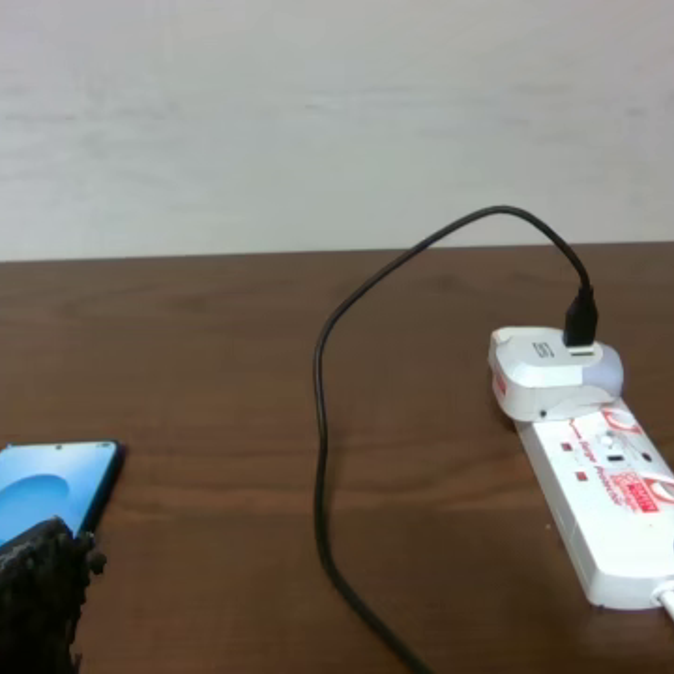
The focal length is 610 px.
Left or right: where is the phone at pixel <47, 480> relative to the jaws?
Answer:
My answer: left.
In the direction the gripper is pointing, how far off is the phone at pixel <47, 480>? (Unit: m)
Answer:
0.190 m from the fingertips.
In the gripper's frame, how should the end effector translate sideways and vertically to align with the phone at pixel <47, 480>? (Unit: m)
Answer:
Go 0.169 m left and 0.135 m down.
